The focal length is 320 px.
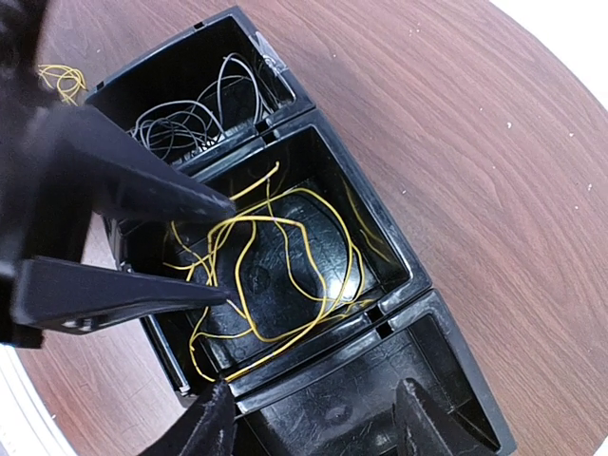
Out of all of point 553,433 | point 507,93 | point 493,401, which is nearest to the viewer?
point 493,401

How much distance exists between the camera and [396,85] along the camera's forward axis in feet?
0.89

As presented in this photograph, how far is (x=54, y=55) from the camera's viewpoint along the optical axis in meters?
0.32

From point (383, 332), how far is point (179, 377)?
135mm

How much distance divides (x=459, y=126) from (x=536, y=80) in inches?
5.42

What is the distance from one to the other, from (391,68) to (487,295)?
0.22 m

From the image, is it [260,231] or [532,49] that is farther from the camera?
[532,49]

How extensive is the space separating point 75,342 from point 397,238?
11.48 inches

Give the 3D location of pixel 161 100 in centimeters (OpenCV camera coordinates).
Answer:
(-12.6, -10.7, 24.2)

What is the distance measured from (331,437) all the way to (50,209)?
23.4 cm

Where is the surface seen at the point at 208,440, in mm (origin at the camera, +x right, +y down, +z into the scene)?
(-27, 58, 71)

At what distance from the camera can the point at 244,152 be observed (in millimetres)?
177

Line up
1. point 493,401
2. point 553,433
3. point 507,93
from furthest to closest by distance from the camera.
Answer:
point 507,93, point 553,433, point 493,401

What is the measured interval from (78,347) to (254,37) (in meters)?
0.30

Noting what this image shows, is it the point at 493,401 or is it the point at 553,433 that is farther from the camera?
the point at 553,433

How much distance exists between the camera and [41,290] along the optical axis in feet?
0.24

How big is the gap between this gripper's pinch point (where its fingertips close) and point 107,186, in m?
0.11

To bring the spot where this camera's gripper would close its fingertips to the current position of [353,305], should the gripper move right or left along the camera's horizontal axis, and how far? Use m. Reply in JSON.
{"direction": "right", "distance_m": 0.031}

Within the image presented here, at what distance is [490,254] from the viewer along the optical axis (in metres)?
0.23

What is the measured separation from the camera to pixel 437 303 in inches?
6.07

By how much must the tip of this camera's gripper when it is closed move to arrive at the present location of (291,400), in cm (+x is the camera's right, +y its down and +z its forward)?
(-1.5, 7.6, 12.5)

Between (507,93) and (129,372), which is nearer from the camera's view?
(129,372)

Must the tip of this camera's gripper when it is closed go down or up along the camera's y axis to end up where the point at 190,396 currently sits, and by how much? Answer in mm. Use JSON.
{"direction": "down", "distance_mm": 57}

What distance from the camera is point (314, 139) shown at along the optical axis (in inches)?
7.38

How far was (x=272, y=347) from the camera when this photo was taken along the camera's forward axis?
224 millimetres

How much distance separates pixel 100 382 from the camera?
8.85 inches

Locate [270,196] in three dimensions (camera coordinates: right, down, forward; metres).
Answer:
(-0.029, -0.022, 0.239)
